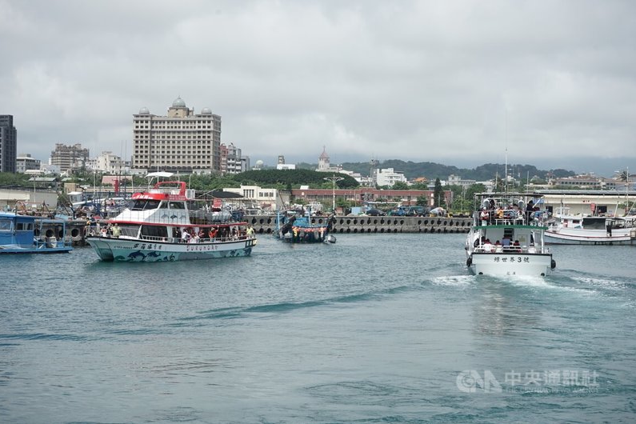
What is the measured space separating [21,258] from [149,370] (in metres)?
41.1

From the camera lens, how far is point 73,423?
19.6 m

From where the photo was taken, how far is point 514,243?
158 ft

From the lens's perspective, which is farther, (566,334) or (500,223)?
(500,223)

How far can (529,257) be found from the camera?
146 feet

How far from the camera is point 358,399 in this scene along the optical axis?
21451mm

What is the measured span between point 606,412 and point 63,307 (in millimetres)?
25332

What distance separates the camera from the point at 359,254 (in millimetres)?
76000

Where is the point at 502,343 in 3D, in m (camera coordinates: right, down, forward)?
(6.71, 4.78, 28.44)

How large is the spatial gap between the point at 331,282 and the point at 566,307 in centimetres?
1671

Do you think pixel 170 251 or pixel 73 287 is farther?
pixel 170 251

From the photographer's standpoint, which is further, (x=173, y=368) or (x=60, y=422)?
(x=173, y=368)

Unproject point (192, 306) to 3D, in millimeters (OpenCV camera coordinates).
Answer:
(-6050, 4567, 37713)

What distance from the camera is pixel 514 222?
48881mm

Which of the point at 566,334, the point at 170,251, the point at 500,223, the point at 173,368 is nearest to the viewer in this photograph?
the point at 173,368

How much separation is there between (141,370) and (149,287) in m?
21.4

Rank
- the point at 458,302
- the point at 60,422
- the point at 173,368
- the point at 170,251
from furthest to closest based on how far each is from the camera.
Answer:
1. the point at 170,251
2. the point at 458,302
3. the point at 173,368
4. the point at 60,422

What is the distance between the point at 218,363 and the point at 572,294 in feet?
73.6

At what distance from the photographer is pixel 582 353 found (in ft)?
87.8

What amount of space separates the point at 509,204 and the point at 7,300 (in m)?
35.8

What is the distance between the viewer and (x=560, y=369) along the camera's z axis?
967 inches

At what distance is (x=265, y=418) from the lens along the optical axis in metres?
20.0

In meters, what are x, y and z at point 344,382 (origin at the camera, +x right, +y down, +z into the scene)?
(0.78, 5.01, 23.09)
